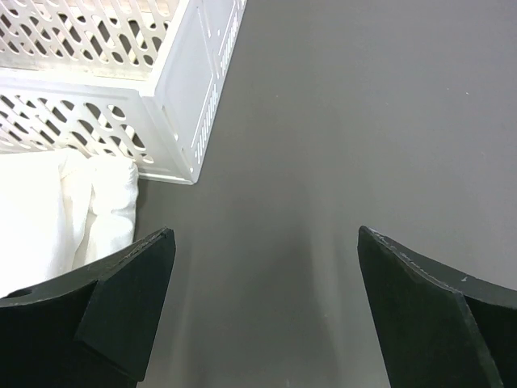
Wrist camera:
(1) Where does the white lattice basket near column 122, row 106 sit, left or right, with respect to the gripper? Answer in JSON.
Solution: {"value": "left"}
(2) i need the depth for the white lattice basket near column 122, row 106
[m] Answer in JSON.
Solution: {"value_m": 0.146}
